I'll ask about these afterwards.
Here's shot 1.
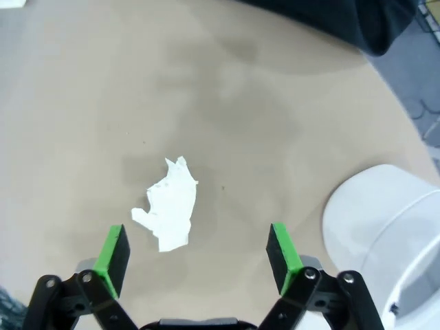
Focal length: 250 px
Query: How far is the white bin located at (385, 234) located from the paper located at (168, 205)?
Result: The direct distance between the white bin located at (385, 234) and the paper located at (168, 205) works out to 203 mm.
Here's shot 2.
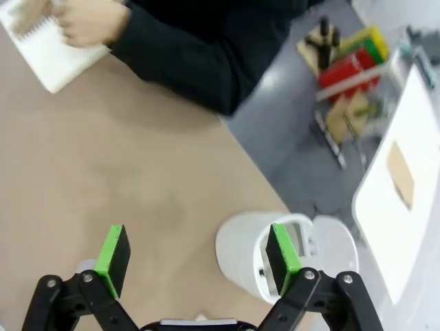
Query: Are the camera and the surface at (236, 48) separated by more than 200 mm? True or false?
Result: True
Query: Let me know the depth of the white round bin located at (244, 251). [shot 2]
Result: The z-distance from the camera to the white round bin located at (244, 251) is 351 mm.
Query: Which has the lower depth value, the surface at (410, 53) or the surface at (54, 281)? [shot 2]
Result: Between the surface at (410, 53) and the surface at (54, 281), the one more in the foreground is the surface at (54, 281).
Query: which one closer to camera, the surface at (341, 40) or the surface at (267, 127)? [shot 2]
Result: Of the surface at (341, 40) and the surface at (267, 127), nearest the camera position is the surface at (267, 127).
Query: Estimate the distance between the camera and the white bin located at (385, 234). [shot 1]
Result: From the look of it, the white bin located at (385, 234) is 165 mm from the camera.
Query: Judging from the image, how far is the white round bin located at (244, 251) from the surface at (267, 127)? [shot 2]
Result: distance from the white round bin located at (244, 251) to the surface at (267, 127) is roughly 1396 mm
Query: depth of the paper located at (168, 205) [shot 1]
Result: The distance from the camera to the paper located at (168, 205) comes out to 248 mm.
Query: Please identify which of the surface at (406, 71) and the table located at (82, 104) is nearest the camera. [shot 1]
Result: Of the surface at (406, 71) and the table located at (82, 104), the one in front from the camera's view is the table located at (82, 104).
